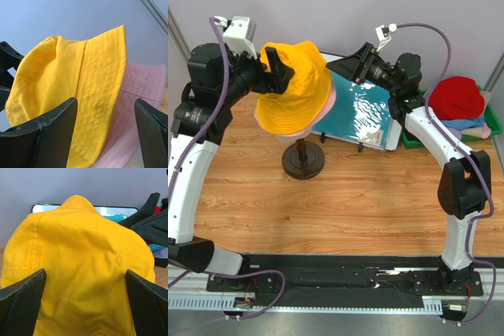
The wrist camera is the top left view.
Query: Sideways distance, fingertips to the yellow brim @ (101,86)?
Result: It comes to 0.004 m to the left.
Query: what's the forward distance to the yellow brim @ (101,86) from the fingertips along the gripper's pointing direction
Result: Around 0.021 m forward.
